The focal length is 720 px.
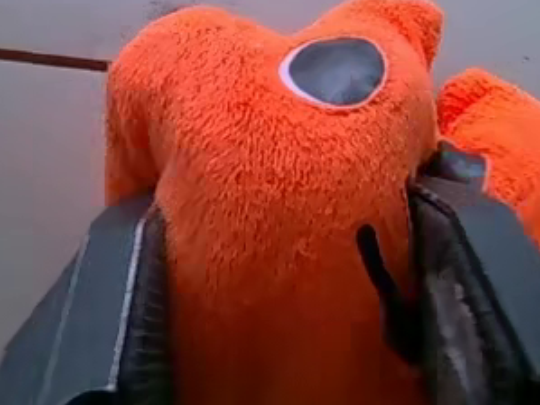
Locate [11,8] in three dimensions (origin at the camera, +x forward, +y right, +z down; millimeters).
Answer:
(131, -50, -38)

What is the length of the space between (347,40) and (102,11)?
0.058 meters

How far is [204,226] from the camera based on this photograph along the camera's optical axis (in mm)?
82

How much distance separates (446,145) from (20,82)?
74 millimetres

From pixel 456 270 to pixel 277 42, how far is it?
4.2cm

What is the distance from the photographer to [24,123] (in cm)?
12.0

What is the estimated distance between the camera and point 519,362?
0.219 ft

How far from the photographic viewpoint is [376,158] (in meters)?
0.087

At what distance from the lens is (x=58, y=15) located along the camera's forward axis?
133 mm

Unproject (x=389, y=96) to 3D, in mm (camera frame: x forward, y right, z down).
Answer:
(93, 15, -14)

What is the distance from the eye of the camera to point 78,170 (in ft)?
0.393

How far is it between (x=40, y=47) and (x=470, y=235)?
88 mm

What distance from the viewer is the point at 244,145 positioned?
0.085 meters

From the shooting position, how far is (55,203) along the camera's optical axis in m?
0.115

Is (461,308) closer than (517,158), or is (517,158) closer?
(461,308)

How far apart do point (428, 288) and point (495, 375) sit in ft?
0.055

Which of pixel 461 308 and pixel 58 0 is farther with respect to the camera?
pixel 58 0

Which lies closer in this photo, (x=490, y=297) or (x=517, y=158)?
(x=490, y=297)

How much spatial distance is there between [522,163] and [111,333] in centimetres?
6.6

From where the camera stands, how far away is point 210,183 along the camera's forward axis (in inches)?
3.29

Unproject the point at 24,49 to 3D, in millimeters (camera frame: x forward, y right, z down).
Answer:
(128, -46, -29)
